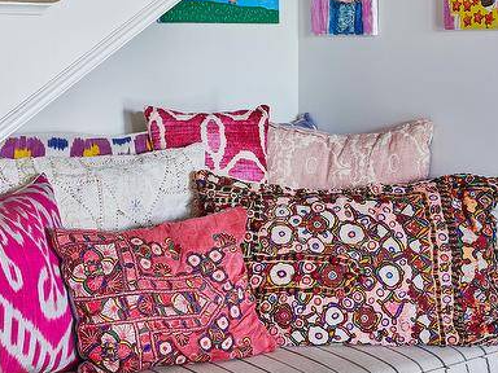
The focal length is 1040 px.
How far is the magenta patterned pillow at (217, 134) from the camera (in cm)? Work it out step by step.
Edge pixels: (149, 143), (268, 143)
Actual size ≈ 32.8 cm
Apparent size = 268 − 149 = 119 px
Distance from the camera = focal length × actual size ÷ apparent size = 1040 × 32.8 ÷ 119 = 286.7 cm
